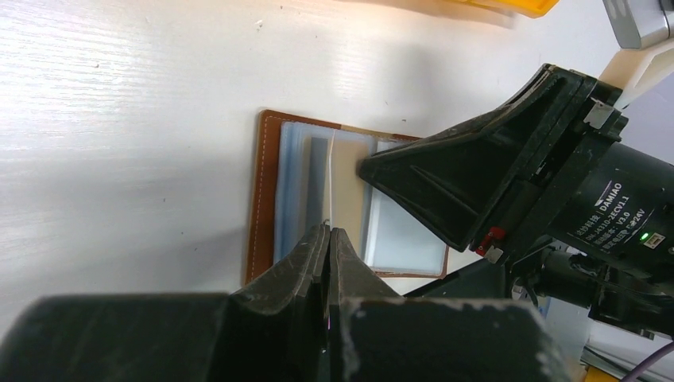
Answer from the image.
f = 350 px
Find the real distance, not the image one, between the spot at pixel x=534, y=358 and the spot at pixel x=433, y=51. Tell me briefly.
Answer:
The estimated distance from the spot at pixel x=433, y=51 to the spot at pixel x=534, y=358 is 28.0cm.
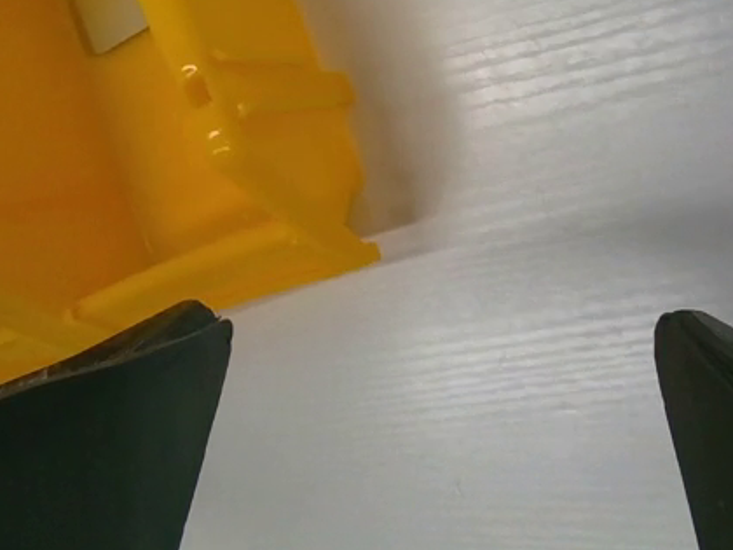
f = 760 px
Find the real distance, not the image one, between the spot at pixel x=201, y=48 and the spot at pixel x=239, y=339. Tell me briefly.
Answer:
The estimated distance from the spot at pixel x=239, y=339 to the spot at pixel x=201, y=48 is 13.6cm.
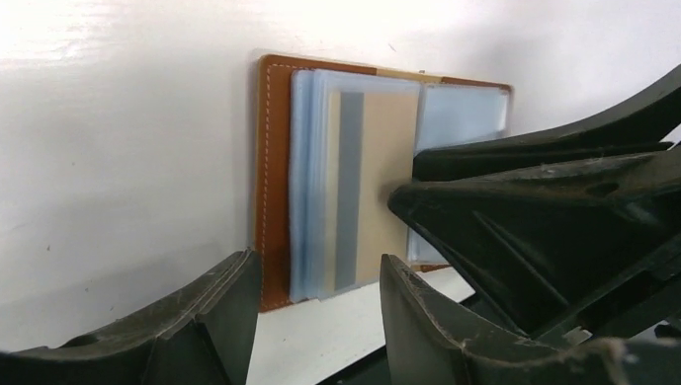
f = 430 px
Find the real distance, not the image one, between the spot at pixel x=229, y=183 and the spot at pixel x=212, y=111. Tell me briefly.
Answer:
The estimated distance from the spot at pixel x=212, y=111 to the spot at pixel x=229, y=183 is 2.8cm.
